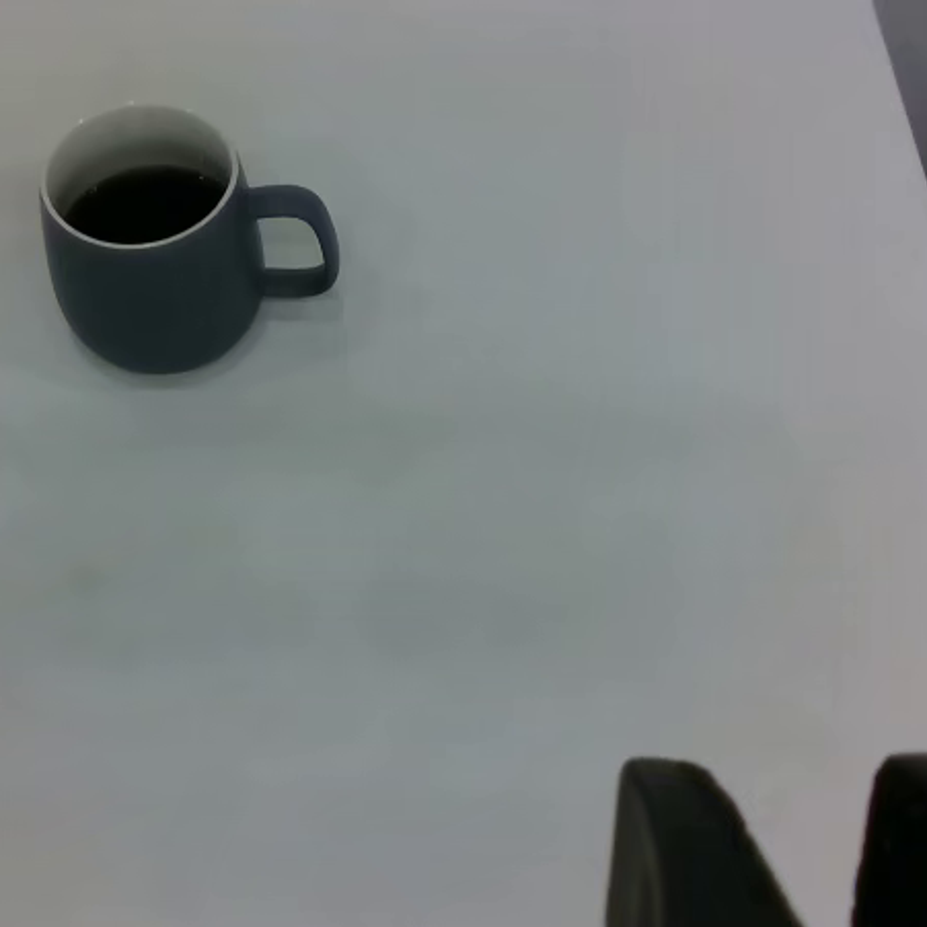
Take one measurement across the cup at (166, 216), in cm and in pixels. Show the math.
Real span ≈ 11.4 cm
Opposite edges: (103, 114), (242, 337)
Span in pixels = √((242 - 103)² + (337 - 114)²) = 263 px
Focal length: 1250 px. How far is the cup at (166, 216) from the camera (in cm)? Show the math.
Distance = focal length · real span / span in pixels = 1250 · 11.4 / 263 = 54.2 cm
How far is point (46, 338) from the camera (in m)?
0.590
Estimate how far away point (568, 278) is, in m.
0.601
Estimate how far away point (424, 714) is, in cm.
49.3
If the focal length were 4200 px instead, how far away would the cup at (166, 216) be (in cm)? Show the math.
Distance = focal length · real span / span in pixels = 4200 · 11.4 / 263 = 182.1 cm
